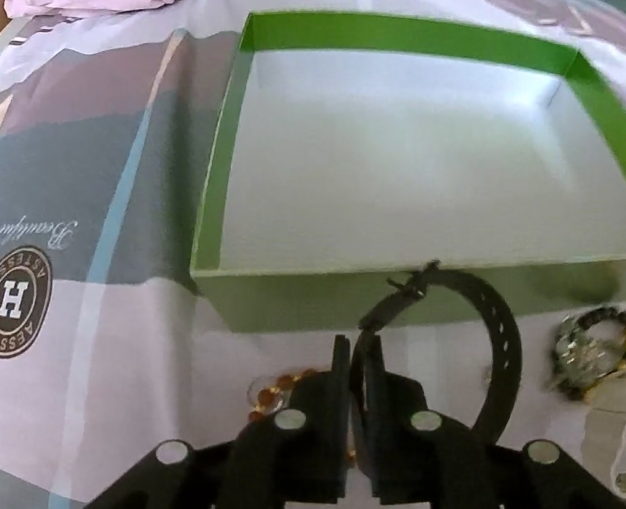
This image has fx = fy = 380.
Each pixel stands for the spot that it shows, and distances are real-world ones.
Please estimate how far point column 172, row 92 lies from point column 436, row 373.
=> Roughly 27.9 cm.
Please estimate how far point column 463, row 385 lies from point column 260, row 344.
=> Roughly 10.9 cm.
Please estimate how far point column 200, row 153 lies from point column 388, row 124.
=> Roughly 13.9 cm.
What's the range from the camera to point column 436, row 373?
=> Roughly 18.5 cm.
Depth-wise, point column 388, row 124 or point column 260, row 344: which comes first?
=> Point column 260, row 344.
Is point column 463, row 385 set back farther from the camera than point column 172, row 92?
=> No.
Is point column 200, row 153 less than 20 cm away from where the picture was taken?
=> No.
